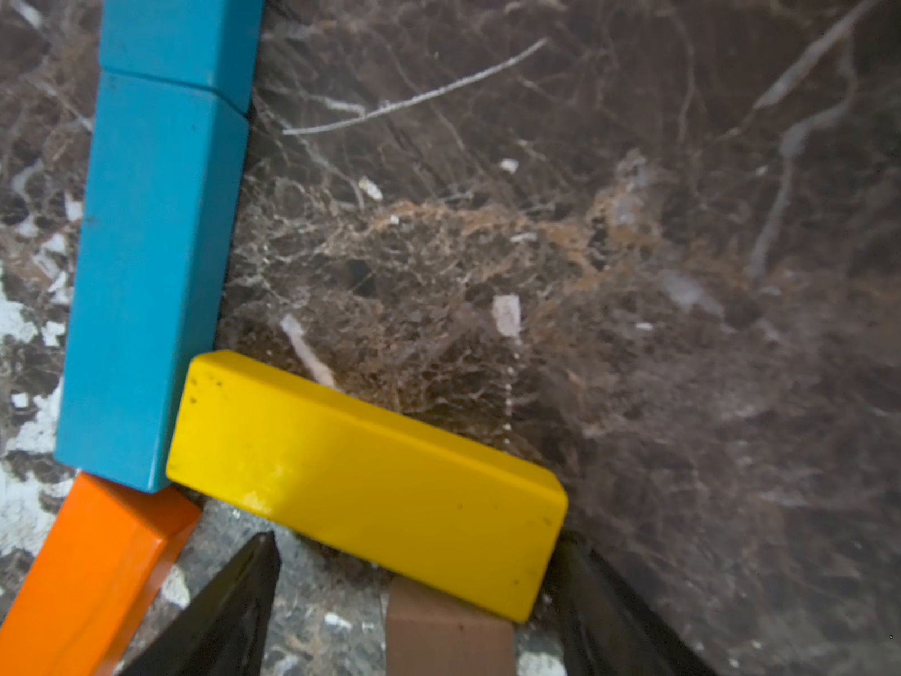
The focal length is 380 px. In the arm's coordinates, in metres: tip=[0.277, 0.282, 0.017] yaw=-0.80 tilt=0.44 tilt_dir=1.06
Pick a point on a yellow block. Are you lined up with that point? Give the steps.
Yellow block: pixel (414, 498)
Spot straight below the gripper: (415, 555)
Gap right in the image ≈ 0.002 m
Gap up in the image ≈ 0.018 m
Image right, in the arm's axes = (cos(yaw), sin(yaw)) = (cos(-0.80), sin(-0.80)) = (0.697, -0.717)
Image up, in the arm's axes = (-sin(yaw), cos(yaw)) = (0.717, 0.697)
Move = gap right * image right + gap up * image up = 0.002 * (0.697, -0.717) + 0.018 * (0.717, 0.697) = (0.014, 0.011) m
Target = tip + move = (0.277, 0.282) + (0.014, 0.011) = (0.291, 0.293) m
Distance to move = sqrt(0.014^2 + 0.011^2) = 0.018 m
Lined up (within 0.02 m)? 0.018 < 0.02, so yes
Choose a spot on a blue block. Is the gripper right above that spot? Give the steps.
Blue block: pixel (170, 134)
Spot straight below the gripper: (415, 555)
Gap right in the image ≈ -0.053 m
Gap up in the image ≈ 0.093 m
Image right, in the arm's axes = (cos(yaw), sin(yaw)) = (cos(-0.80), sin(-0.80)) = (0.697, -0.717)
Image up, in the arm's axes = (-sin(yaw), cos(yaw)) = (0.717, 0.697)
Move = gap right * image right + gap up * image up = -0.053 * (0.697, -0.717) + 0.093 * (0.717, 0.697) = (0.030, 0.103) m
Target = tip + move = (0.277, 0.282) + (0.030, 0.103) = (0.307, 0.385) m
Distance to move = sqrt(0.030^2 + 0.103^2) = 0.107 m
Lined up (within 0.02 m)? 0.107 >= 0.02, so no
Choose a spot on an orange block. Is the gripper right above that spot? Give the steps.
Orange block: pixel (118, 536)
Spot straight below the gripper: (415, 555)
Gap right in the image ≈ -0.074 m
Gap up in the image ≈ 0.004 m
Image right, in the arm's axes = (cos(yaw), sin(yaw)) = (cos(-0.80), sin(-0.80)) = (0.697, -0.717)
Image up, in the arm's axes = (-sin(yaw), cos(yaw)) = (0.717, 0.697)
Move = gap right * image right + gap up * image up = -0.074 * (0.697, -0.717) + 0.004 * (0.717, 0.697) = (-0.049, 0.056) m
Target = tip + move = (0.277, 0.282) + (-0.049, 0.056) = (0.228, 0.338) m
Distance to move = sqrt((-0.049)^2 + 0.056^2) = 0.074 m
Lined up (within 0.02 m)? 0.074 >= 0.02, so no
